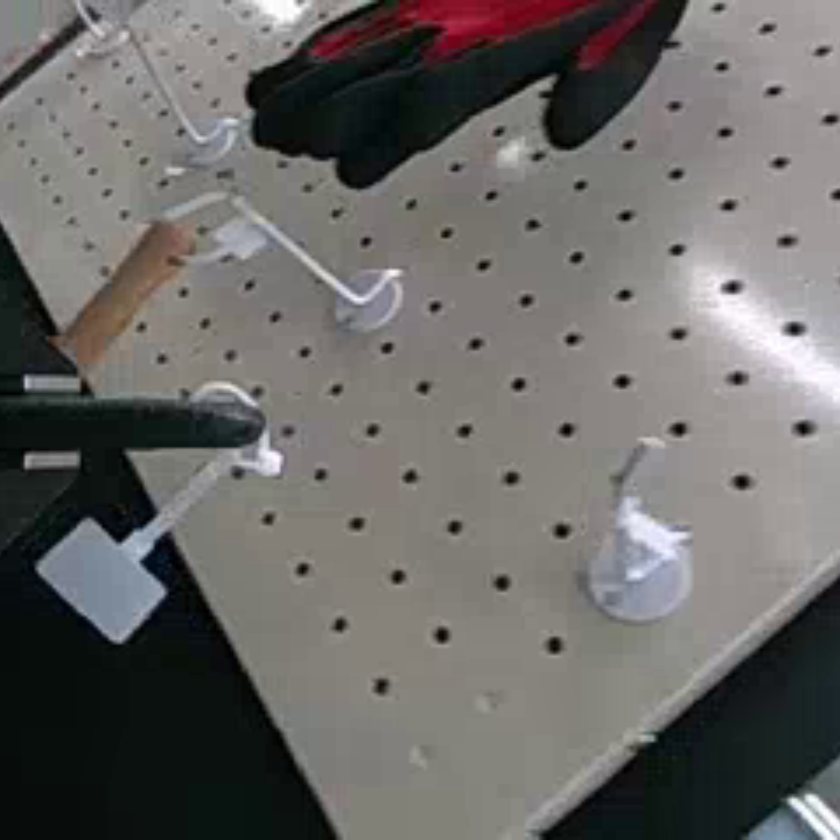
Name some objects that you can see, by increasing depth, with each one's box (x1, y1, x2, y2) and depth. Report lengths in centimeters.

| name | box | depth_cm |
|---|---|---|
| white hook | [588, 438, 693, 623] | 25.0 |
| black and red glove | [248, 0, 686, 189] | 26.4 |
| brown wooden handle | [56, 220, 196, 374] | 28.6 |
| white plastic tag | [214, 217, 270, 262] | 30.2 |
| white hook | [164, 192, 406, 332] | 35.1 |
| white hook | [74, 0, 242, 175] | 44.5 |

